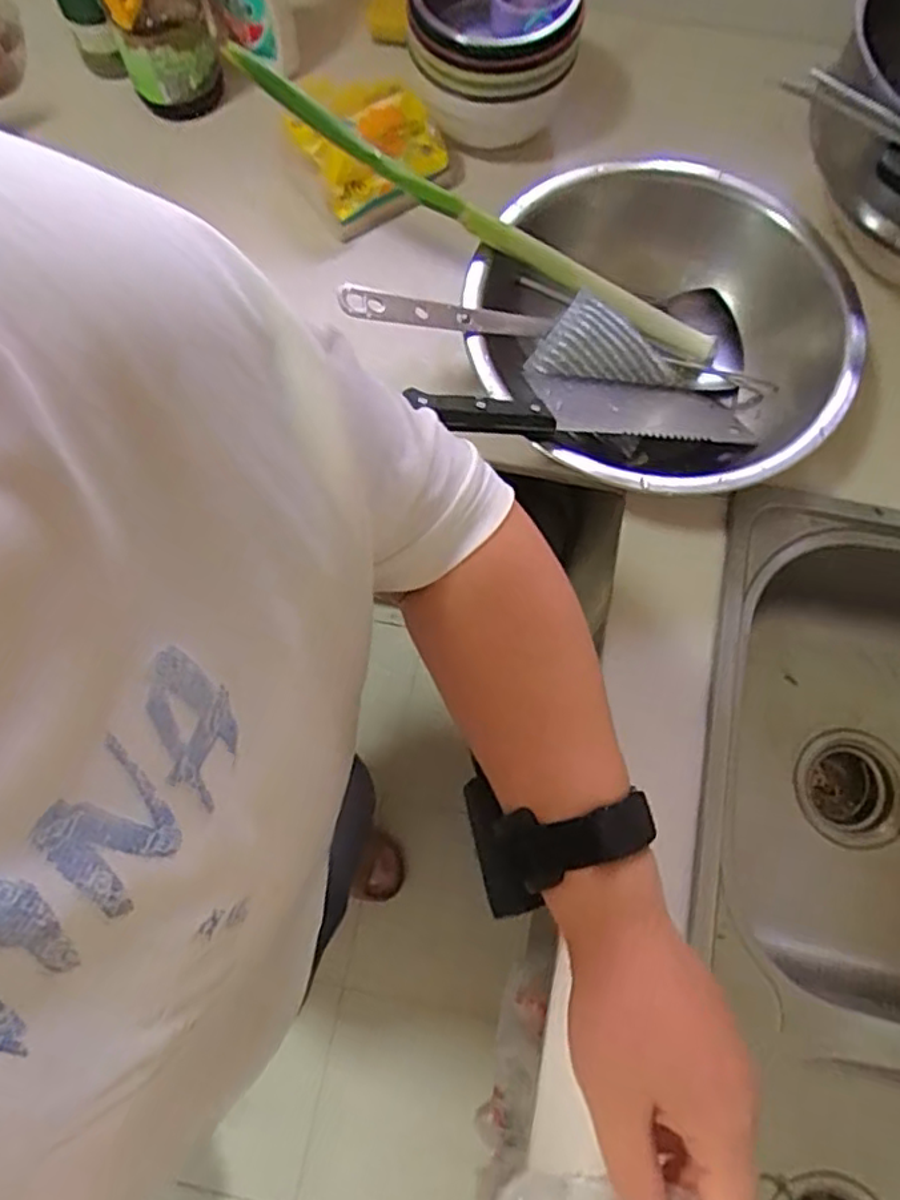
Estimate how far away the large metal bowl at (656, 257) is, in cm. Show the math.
Opposite edges: (465, 340), (868, 340)
True span ≈ 32.4 cm
Span in pixels = 868 - 465 = 403 px
Focal length ≈ 740 px
Distance = focal length · true span / span in pixels = 740 · 32.4 / 403 = 59.5 cm
